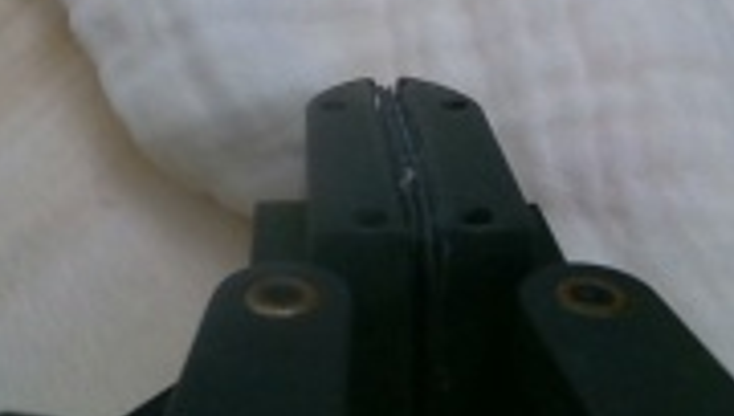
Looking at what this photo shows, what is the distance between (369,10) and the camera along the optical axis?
0.117 metres

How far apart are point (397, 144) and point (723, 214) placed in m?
0.045

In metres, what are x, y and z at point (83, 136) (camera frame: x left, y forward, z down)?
(0.040, 0.120, -0.010)

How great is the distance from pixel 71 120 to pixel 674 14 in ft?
0.286

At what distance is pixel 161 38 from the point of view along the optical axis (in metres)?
0.103

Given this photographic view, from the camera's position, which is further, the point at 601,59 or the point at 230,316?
the point at 601,59

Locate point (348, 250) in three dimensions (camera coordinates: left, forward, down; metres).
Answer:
(0.002, 0.078, 0.003)

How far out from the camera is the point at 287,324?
69mm

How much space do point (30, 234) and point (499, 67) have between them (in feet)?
0.215

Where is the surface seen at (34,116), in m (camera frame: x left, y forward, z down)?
(0.047, 0.120, -0.013)

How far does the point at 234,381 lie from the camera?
0.207ft

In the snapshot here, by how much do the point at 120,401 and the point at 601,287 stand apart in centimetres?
6.4

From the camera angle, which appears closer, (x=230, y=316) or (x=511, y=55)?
(x=230, y=316)

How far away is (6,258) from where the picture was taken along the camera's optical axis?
11.2cm

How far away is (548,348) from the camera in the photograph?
0.223 ft

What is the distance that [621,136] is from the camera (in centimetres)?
11.3

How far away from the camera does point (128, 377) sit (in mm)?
112

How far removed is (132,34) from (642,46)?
6.7 centimetres

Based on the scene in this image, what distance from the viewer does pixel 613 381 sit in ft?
0.212
